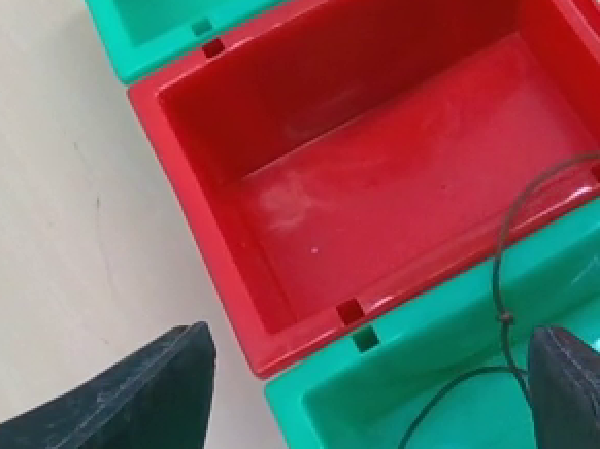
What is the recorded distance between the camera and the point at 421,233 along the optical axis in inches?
12.76

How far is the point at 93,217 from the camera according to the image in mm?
374

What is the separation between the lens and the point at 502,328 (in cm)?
26.5

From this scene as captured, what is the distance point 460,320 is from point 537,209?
0.041 m

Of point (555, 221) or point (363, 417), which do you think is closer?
point (555, 221)

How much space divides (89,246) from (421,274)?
183mm

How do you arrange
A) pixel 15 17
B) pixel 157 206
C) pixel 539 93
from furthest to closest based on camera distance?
pixel 15 17
pixel 157 206
pixel 539 93

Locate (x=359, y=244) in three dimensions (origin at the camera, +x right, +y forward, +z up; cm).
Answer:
(2.5, 32.9, -0.8)

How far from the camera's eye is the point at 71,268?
14.45 inches

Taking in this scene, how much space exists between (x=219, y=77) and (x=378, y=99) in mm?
82

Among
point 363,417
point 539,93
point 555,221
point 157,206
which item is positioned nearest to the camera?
point 555,221

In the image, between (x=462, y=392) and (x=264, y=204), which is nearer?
(x=462, y=392)

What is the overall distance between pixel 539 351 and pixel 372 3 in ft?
0.625

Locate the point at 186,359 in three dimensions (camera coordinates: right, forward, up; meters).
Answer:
(-0.019, 0.138, -0.023)

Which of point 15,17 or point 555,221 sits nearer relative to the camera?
point 555,221

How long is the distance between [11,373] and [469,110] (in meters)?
0.224

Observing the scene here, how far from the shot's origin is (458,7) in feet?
1.038

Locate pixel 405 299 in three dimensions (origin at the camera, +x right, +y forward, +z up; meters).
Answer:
(0.032, 0.239, -0.022)

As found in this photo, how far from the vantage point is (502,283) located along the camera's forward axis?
9.19 inches

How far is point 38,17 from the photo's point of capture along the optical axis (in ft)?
1.403

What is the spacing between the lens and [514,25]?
341 mm

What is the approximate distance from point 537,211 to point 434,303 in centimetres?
4.2

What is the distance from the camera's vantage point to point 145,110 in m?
0.284
